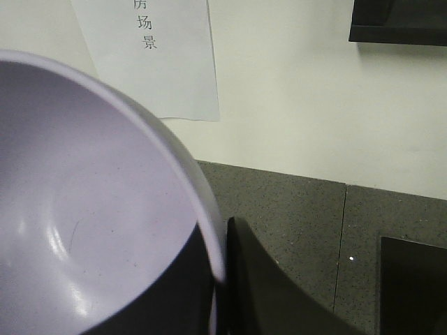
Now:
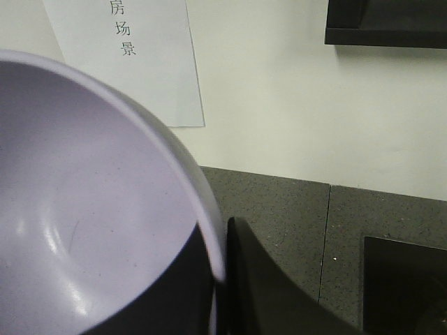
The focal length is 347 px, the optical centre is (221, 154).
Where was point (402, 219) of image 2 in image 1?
[420, 220]
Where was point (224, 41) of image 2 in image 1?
[245, 37]
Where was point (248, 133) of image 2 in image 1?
[265, 131]
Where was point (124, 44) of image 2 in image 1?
[146, 37]
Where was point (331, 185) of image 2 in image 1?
[347, 185]
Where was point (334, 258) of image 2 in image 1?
[351, 258]
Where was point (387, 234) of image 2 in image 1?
[404, 235]
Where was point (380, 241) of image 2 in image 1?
[397, 241]
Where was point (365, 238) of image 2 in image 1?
[382, 238]
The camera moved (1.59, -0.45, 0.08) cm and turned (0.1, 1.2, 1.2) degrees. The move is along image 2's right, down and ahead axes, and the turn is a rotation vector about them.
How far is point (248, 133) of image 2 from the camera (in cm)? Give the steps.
In image 1: (265, 131)
Lens distortion: small
With the camera's turn undone = (265, 131) rotated by (-0.1, -1.2, -1.2) degrees = (257, 131)
Disparity in x = 257 − 248 = 9 px, too small to triangulate
Depth ≈ 62.3 cm
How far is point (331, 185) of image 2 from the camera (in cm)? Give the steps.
In image 1: (347, 185)
Lens distortion: small
With the camera's turn undone = (347, 185) rotated by (-0.1, -1.2, -1.2) degrees = (339, 183)
Disparity in x = 339 − 331 = 8 px, too small to triangulate
Depth ≈ 63.9 cm
